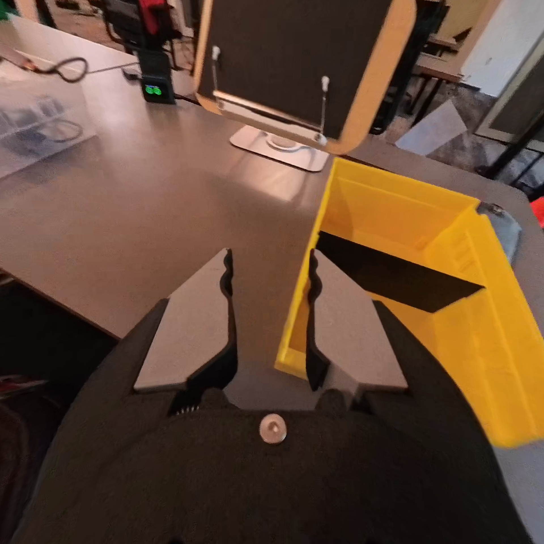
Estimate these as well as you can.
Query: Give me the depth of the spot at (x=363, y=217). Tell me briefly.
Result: The spot at (x=363, y=217) sits 38.7 cm from the camera.
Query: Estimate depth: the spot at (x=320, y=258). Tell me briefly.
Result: From the viewpoint of this photo, the spot at (x=320, y=258) is 12.0 cm away.
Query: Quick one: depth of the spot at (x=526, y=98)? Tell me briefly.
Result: The z-distance from the camera to the spot at (x=526, y=98) is 59.2 cm.
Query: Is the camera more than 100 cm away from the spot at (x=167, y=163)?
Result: no
